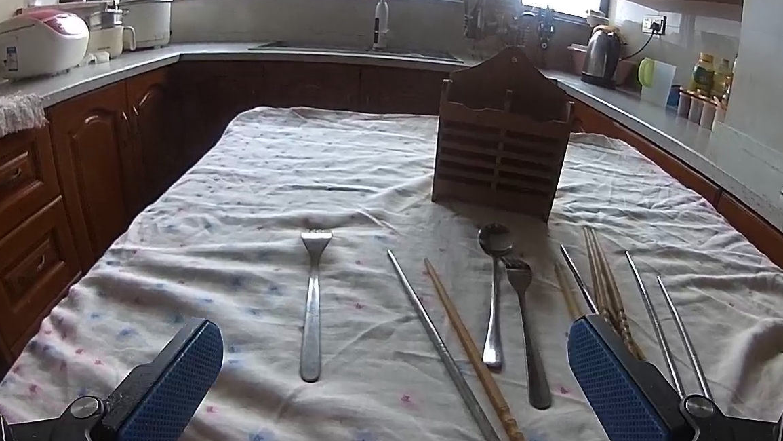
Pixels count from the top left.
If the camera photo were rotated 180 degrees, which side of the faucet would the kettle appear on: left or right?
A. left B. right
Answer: A
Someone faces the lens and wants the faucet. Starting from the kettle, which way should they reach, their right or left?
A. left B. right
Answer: B
